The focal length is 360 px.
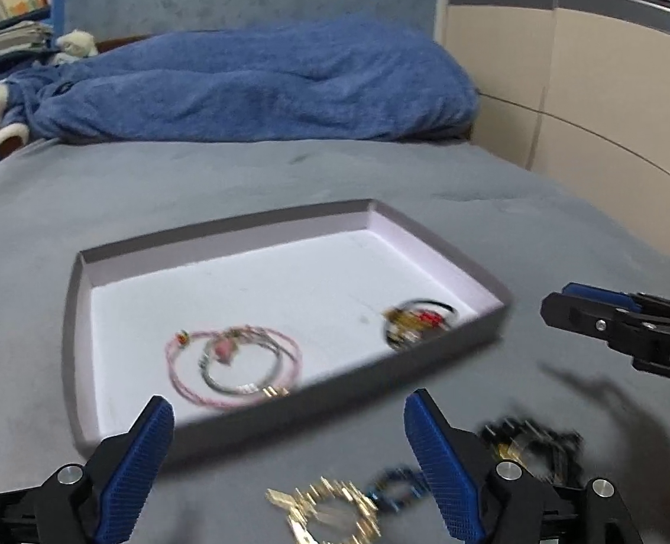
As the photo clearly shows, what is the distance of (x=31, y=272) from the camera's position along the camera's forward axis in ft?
0.862

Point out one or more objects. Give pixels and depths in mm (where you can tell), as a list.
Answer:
- wardrobe (586, 80)
- blue blanket (243, 86): 833 mm
- silver bangle (234, 366)
- shallow grey tray (432, 355): 216 mm
- gold spiky ring (335, 517)

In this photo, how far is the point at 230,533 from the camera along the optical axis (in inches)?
4.84

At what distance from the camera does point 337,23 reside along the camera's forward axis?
42.45 inches

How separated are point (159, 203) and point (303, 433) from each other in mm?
360

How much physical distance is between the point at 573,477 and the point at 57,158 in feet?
3.041

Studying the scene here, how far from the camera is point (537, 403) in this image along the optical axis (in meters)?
0.210

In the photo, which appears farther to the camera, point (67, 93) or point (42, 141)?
point (67, 93)

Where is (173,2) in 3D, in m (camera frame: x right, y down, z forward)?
(-0.667, -1.251, 1.191)

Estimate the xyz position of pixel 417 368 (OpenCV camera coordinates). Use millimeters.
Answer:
(52, 58, 214)

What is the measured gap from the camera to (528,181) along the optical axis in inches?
29.82

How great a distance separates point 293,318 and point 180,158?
511 millimetres

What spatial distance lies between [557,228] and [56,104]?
3.697 ft

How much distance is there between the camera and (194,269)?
29.1 cm

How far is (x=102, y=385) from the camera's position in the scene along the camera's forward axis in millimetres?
176

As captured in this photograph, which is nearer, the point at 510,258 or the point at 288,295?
the point at 288,295

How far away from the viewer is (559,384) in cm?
22.7

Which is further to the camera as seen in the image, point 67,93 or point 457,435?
point 67,93
